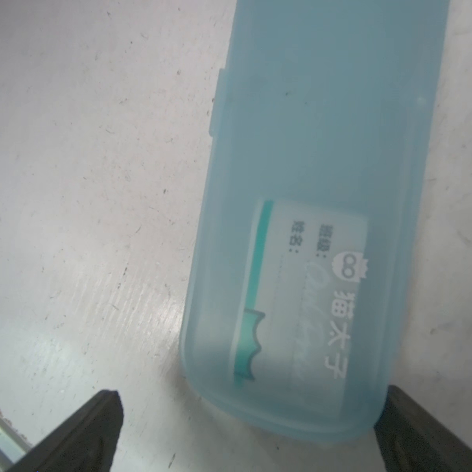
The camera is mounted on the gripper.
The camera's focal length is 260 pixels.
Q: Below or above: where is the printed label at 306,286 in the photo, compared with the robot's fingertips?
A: Above
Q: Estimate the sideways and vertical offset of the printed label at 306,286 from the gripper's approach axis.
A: 27 mm to the right, 28 mm up
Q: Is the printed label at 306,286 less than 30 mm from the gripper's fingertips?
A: No
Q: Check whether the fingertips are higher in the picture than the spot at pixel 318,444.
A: Yes
